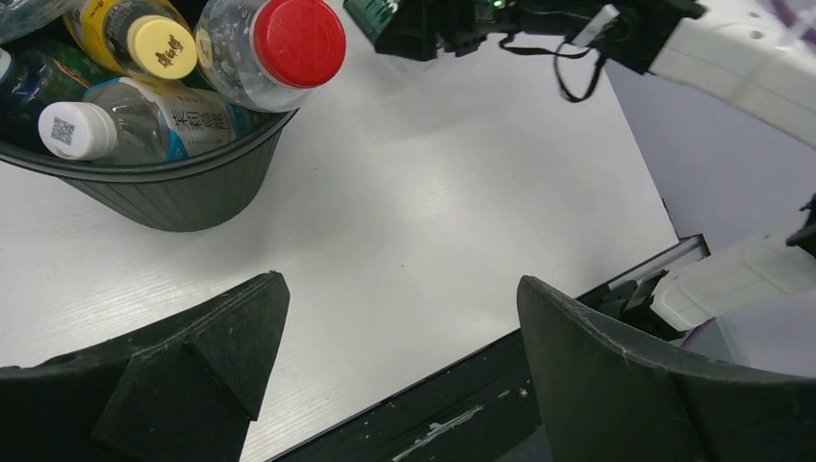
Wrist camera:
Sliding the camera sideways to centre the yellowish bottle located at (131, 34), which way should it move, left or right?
Left
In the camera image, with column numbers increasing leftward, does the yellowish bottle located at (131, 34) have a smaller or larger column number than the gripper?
Larger
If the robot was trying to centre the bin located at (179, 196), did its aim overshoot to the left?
No
